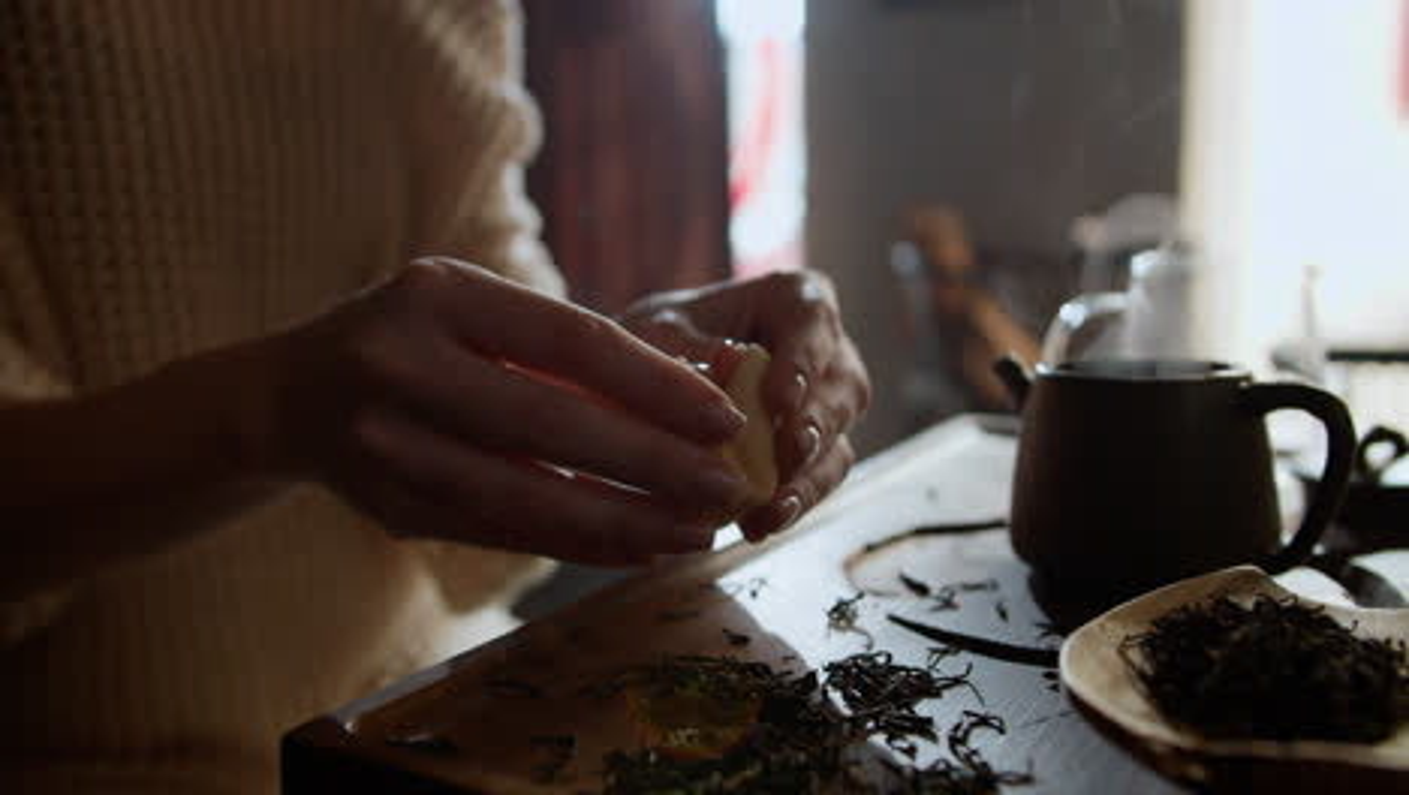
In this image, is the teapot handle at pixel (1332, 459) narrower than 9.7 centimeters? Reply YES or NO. YES.
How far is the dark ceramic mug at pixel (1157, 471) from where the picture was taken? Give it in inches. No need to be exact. I'd say 19 inches.
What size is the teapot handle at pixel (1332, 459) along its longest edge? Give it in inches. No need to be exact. I'd put the teapot handle at pixel (1332, 459) at 2 inches.
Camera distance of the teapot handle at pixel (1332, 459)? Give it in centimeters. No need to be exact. It's about 48 centimeters away.
